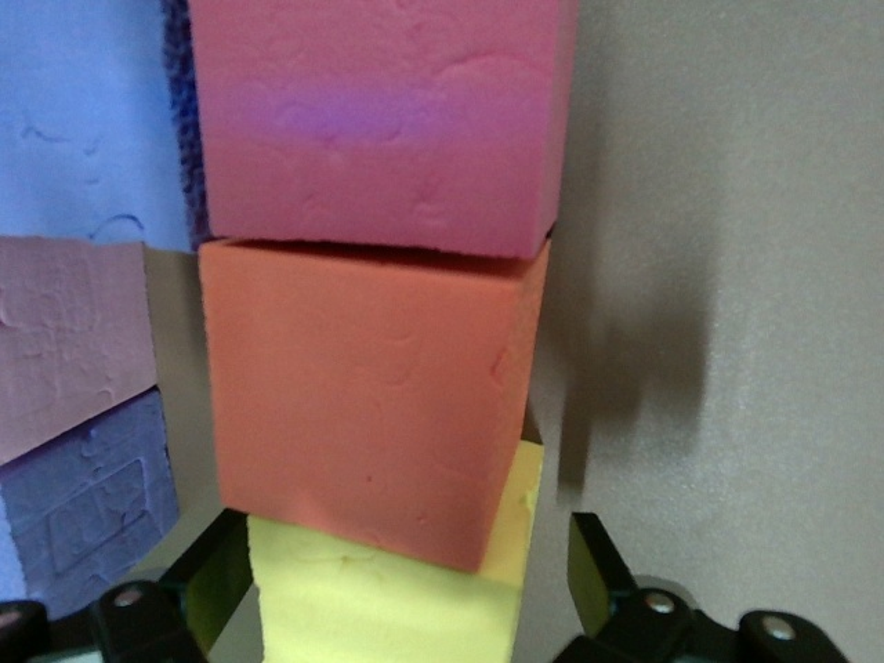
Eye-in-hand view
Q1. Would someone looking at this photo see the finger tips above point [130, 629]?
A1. Yes.

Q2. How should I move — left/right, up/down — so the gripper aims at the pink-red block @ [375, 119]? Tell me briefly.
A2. Roughly 0.1 cm left and 10.3 cm up.

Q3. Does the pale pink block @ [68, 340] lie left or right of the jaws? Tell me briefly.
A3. Left, I think.

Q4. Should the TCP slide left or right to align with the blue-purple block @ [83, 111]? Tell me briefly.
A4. Left, no doubt.

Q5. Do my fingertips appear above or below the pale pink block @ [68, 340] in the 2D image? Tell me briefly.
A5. The fingertips appear below the pale pink block @ [68, 340] in the 2D image.

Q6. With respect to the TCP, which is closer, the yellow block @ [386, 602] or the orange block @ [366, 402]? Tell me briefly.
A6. The yellow block sits closer.

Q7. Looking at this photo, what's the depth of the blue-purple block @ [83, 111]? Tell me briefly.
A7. Around 9.7 cm.

